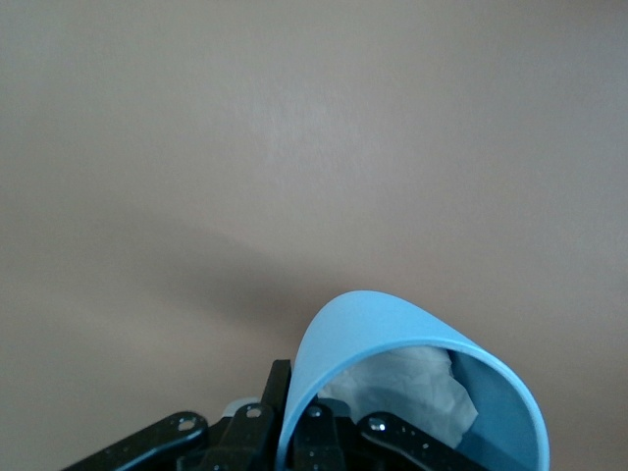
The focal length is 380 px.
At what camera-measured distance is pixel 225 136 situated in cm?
27.7

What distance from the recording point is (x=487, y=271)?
0.931ft

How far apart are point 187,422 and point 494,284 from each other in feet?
0.804

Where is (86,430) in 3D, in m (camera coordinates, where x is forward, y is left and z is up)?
(0.294, 0.180, -0.149)

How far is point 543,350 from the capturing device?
0.288m

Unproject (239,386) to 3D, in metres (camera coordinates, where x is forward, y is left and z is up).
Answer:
(0.291, 0.059, -0.112)

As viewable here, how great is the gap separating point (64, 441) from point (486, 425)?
316 mm

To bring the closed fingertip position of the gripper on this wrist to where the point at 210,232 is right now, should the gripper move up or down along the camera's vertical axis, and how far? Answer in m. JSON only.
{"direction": "up", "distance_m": 0.068}

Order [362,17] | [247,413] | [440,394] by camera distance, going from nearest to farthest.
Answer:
[247,413], [440,394], [362,17]

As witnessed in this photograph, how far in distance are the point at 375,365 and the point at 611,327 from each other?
23.6 cm

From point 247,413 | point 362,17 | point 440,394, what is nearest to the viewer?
point 247,413

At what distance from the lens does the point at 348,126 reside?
0.276m

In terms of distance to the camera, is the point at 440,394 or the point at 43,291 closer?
the point at 440,394

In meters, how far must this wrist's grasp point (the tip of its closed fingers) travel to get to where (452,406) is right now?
0.066

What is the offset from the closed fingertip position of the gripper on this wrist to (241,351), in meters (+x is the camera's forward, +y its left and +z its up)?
(0.125, 0.047, -0.023)

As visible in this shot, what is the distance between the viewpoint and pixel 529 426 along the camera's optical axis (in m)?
0.115

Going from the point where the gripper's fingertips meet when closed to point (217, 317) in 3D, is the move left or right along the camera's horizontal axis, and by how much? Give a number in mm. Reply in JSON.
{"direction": "left", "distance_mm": 65}

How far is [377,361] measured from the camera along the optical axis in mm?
161

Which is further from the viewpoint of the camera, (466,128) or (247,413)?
(466,128)

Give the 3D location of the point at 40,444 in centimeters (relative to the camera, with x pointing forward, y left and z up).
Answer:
(29.5, 21.6, -16.0)

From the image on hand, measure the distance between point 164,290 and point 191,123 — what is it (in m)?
0.126

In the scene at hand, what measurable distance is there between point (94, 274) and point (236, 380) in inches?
5.28

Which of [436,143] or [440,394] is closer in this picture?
[440,394]

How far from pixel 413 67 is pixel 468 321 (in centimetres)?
19.2

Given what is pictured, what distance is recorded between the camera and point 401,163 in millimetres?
278

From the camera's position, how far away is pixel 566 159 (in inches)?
10.91

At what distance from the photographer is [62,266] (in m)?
0.284
